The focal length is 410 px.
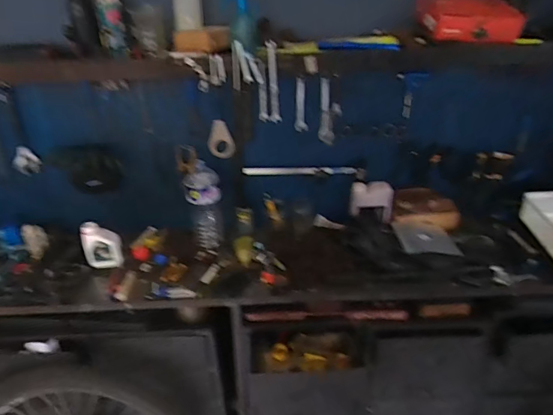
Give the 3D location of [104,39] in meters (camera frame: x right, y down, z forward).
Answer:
(-0.487, -0.475, 1.165)

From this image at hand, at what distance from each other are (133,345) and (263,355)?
15.74 inches

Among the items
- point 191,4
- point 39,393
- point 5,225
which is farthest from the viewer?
point 5,225

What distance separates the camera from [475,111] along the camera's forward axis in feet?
4.43

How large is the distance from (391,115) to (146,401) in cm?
118.3

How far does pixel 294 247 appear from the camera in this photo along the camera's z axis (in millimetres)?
1419

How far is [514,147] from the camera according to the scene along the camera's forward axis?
1420 mm

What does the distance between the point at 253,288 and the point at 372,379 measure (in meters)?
0.48

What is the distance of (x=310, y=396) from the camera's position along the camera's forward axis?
1252 mm

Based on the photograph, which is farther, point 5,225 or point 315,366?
point 5,225

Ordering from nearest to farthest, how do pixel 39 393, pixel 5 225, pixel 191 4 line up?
pixel 191 4 → pixel 39 393 → pixel 5 225

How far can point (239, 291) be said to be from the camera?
1.18 metres

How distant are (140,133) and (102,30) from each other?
0.33 m

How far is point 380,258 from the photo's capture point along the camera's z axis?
4.046 ft

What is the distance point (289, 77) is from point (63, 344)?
1059mm

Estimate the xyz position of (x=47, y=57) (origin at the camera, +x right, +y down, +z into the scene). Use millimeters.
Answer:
(-653, -429, 1179)

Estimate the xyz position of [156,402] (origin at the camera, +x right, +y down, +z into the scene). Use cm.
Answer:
(-37.8, 61.4, 129.7)

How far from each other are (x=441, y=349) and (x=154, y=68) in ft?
4.04

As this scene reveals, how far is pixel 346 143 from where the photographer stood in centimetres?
136.2

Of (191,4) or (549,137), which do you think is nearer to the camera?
(191,4)

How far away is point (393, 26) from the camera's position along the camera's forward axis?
1.60 meters

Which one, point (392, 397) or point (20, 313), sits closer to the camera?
point (20, 313)

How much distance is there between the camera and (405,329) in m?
1.26
